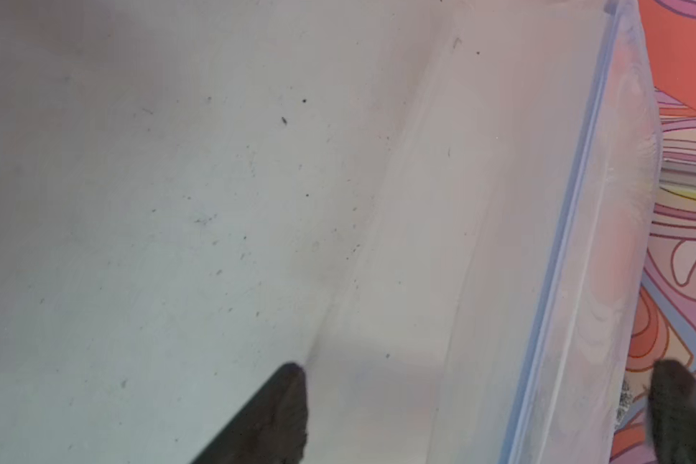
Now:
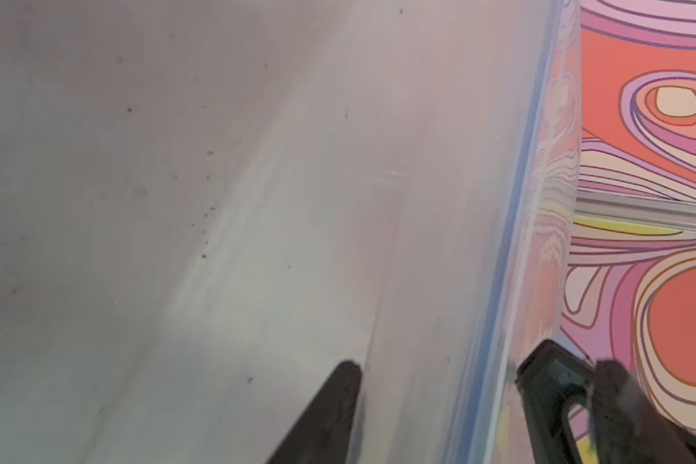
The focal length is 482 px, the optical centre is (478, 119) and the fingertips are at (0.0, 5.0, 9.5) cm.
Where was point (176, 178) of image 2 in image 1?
[334, 231]
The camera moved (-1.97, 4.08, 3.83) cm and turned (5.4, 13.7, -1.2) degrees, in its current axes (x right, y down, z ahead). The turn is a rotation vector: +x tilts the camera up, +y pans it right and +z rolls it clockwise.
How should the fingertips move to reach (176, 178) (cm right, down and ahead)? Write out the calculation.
Same point in image 1: (334, 231)
Lens distortion: small
Corrected for the turn = (334, 231) rotated by (-5.4, -13.7, 1.2) degrees = (186, 291)
Disparity in y = 291 - 178 = 113 px
Pixels from centre = 291 - 119 = 172 px
Depth = (focal length * move down - pixels from centre * move ahead) / disparity = (482 * 4.08 - 172 * 3.83) / 113 = (1966.56 - 658.76) / 113 = 1307.8 / 113 = 11.6 cm
Right of the camera = (x - centre x) * depth / focal length = (176 - 478) * 11.6 / 482 = -7.3 cm
Down from the camera = (y - centre y) * depth / focal length = (178 - 119) * 11.6 / 482 = 1.4 cm
From the fingertips = (right, down, depth) - fingertips = (-7.3, 1.4, 11.6) - (0.0, 5.0, 9.5) = (-7.3, -3.6, 2.1) cm
Between the fingers? no
